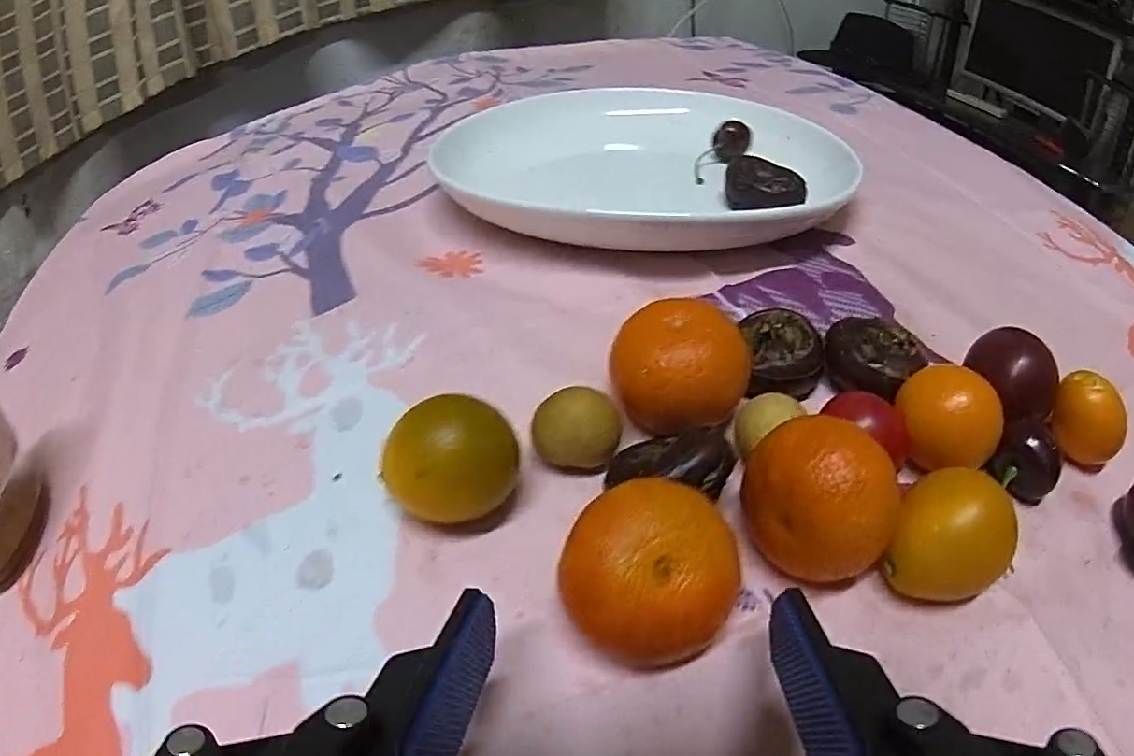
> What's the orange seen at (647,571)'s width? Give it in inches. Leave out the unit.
1.6
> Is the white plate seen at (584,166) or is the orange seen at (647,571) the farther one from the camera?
white plate
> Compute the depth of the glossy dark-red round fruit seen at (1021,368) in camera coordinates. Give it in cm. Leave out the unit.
17.2
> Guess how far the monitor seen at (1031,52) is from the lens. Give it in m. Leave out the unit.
0.897
